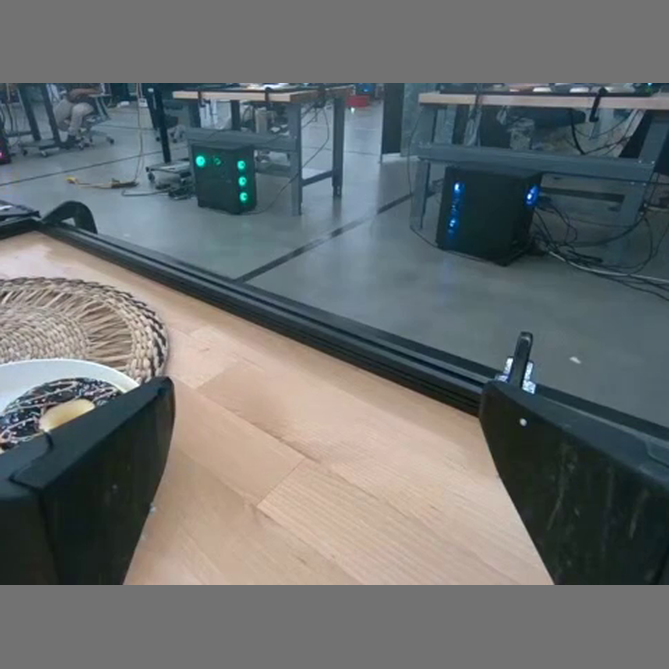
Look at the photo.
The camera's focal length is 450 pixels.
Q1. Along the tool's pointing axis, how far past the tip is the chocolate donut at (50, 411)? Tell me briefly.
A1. Approximately 15.4 cm.

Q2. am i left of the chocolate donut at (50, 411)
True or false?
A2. false

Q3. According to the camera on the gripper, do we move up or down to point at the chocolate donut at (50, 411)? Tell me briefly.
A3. Needs to go down.

